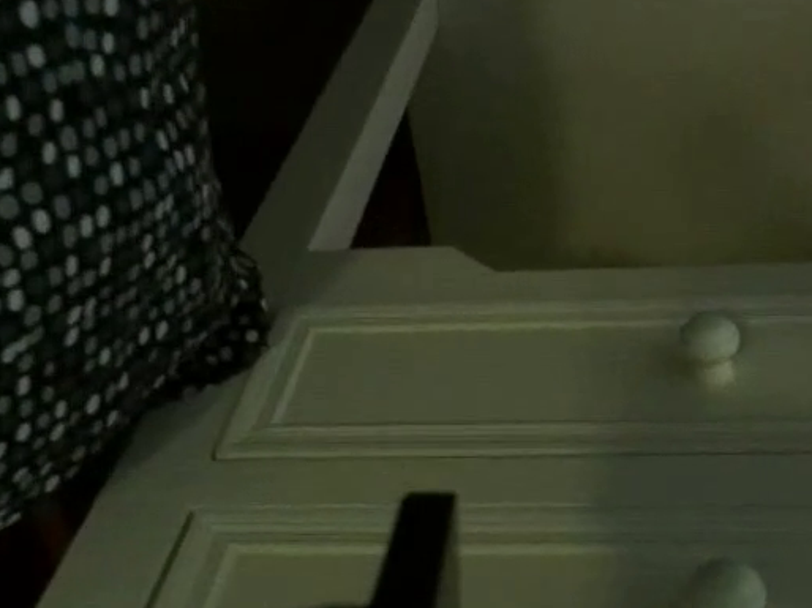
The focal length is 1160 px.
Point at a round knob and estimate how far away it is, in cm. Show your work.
Position in the image: (725, 596)
Edges: (684, 595), (766, 595)
Size in the image = 766 - 684 = 82 px
Physical size ≈ 2.0 cm
Distance from the camera = focal length * physical size / size in the image = 1160 * 2.0 / 82 = 28.3 cm
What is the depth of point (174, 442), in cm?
35.7
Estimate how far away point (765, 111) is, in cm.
71.2
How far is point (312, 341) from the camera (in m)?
0.395
